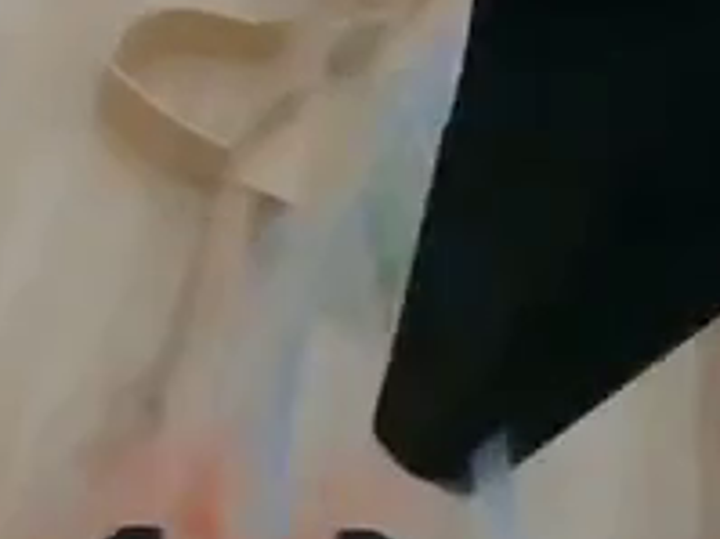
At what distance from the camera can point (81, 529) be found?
233 mm

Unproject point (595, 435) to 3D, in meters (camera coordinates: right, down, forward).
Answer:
(0.058, 0.043, 0.309)

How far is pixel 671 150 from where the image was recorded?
0.118 m

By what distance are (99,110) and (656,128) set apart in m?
0.210

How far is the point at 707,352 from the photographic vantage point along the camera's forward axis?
345 mm

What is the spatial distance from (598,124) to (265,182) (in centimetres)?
20.1

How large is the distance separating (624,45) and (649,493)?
0.211 m

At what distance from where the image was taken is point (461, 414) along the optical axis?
0.127 meters

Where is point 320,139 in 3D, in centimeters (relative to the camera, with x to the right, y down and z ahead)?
(-1.3, -3.5, 33.0)

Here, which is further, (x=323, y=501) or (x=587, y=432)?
(x=587, y=432)

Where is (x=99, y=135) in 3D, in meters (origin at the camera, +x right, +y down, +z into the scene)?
(-0.067, -0.034, 0.297)

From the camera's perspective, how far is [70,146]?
0.291 metres

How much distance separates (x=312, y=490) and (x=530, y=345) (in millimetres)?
147

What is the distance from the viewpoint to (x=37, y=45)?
307 millimetres

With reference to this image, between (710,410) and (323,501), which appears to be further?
(710,410)

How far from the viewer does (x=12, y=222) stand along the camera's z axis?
0.270 m

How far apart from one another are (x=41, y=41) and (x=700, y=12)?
23.0 centimetres

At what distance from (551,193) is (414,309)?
0.85 inches

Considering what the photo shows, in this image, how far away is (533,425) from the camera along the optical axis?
12.9 cm

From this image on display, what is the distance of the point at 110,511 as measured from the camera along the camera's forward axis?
0.780 feet
